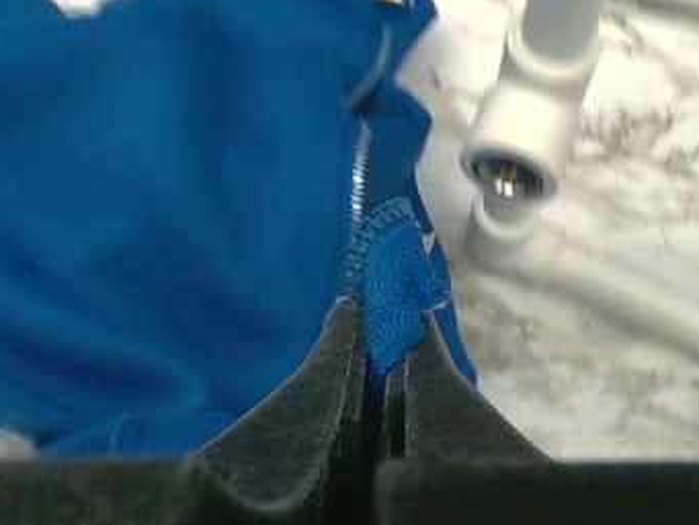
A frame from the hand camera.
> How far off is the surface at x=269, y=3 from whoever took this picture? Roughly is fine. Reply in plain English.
The depth is 0.37 m.
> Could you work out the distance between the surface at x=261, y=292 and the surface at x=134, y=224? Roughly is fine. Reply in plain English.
Just about 0.05 m.
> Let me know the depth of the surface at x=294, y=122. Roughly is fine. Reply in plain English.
The camera is 0.32 m from the surface at x=294, y=122.
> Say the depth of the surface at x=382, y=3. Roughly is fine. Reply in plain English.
Roughly 0.43 m from the viewpoint.
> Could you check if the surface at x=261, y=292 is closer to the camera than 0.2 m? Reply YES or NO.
NO
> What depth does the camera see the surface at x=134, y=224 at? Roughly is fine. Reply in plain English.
Close to 0.30 m.
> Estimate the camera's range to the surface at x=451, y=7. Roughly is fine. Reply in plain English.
About 0.50 m from the camera.
